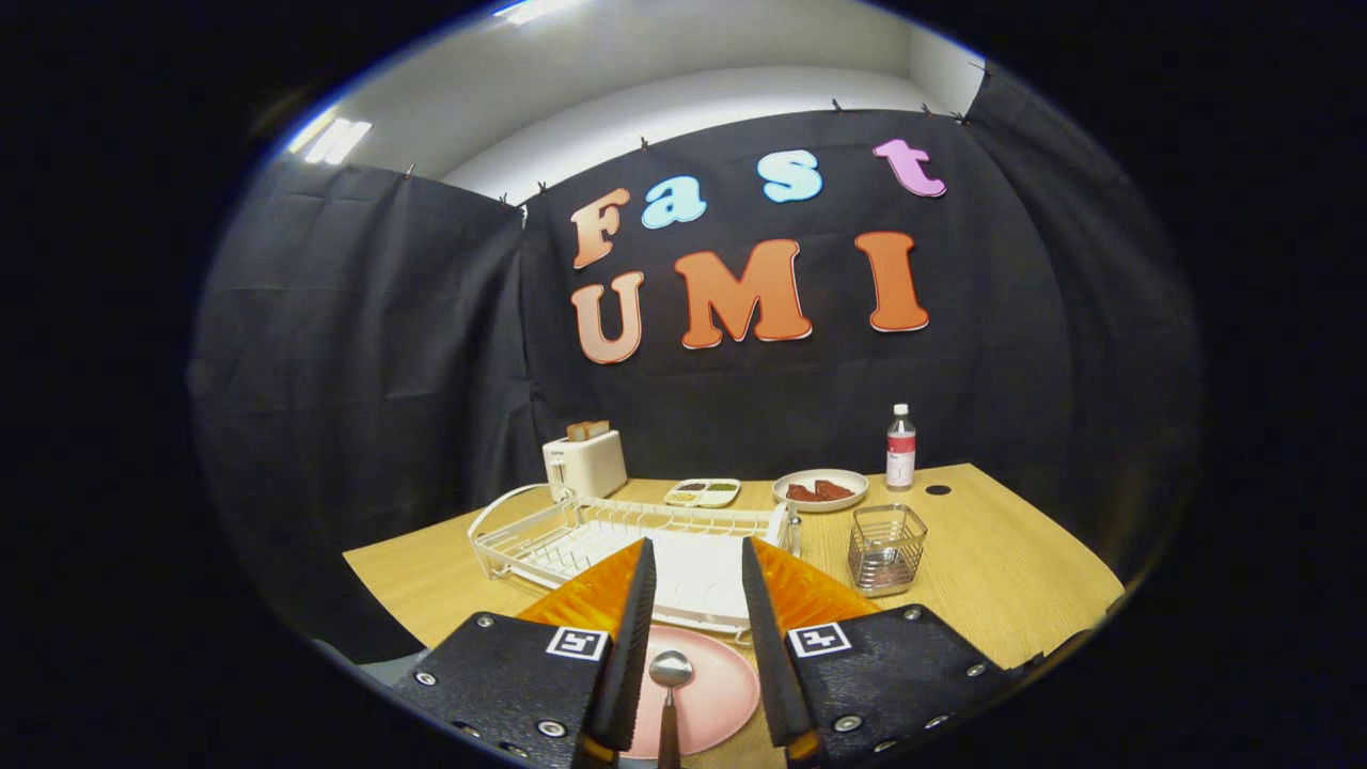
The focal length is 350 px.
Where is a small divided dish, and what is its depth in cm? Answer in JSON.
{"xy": [703, 491], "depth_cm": 71.4}
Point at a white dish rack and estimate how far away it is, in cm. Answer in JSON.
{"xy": [555, 539], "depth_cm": 50.6}
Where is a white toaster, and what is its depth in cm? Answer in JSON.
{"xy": [584, 461], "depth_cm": 69.6}
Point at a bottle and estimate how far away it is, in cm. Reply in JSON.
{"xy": [900, 446], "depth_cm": 56.2}
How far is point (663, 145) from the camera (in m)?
0.917
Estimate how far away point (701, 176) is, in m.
0.874
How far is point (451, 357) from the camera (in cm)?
91.8
